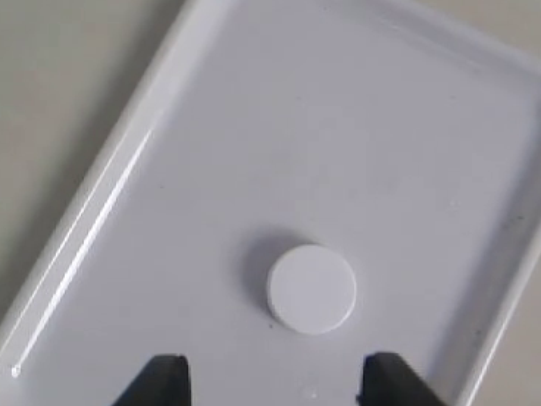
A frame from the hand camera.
The depth of pixel <453, 325> is 325 millimeters.
Pixel <122, 324> lies at roughly 328 millimeters from the camera.
The distance from the camera to pixel <522, 405> comes out to 320 millimeters.
